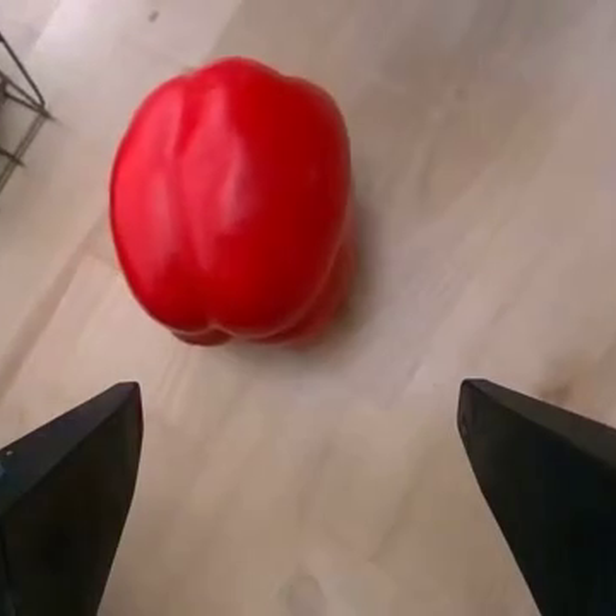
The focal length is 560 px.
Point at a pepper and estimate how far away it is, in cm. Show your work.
Position in the image: (231, 168)
Opposite edges: (225, 60), (236, 337)
Span in pixels = √((236 - 225)² + (337 - 60)²) = 277 px
Physical span ≈ 8.0 cm
Depth = focal length · physical span / span in pixels = 560 · 8.0 / 277 = 16.2 cm
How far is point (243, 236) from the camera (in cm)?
14.6
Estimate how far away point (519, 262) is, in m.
0.187
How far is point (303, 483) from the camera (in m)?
0.196
